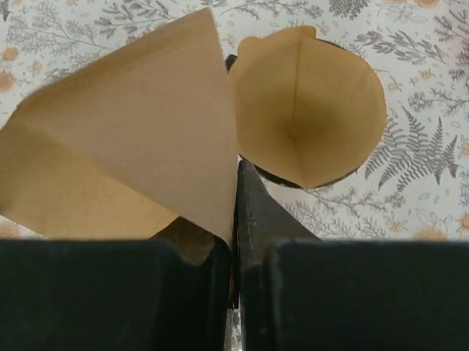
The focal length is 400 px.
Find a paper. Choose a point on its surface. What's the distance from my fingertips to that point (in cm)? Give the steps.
Where the fingertips would meet: at (235, 173), depth: about 14.9 cm
Paper: at (309, 101), depth: about 31.2 cm
Forward = object depth - fingertip depth = 31.2 - 14.9 = 16.3 cm
Right of the fingertips: about 5.6 cm
Down from the fingertips: about -3.5 cm
Distance = sqrt(forward^2 + right^2 + down^2) = sqrt(16.3^2 + 5.6^2 + (-3.5)^2) = 17.6 cm
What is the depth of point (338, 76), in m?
0.277
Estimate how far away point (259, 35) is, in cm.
50.4
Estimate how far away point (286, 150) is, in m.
0.309
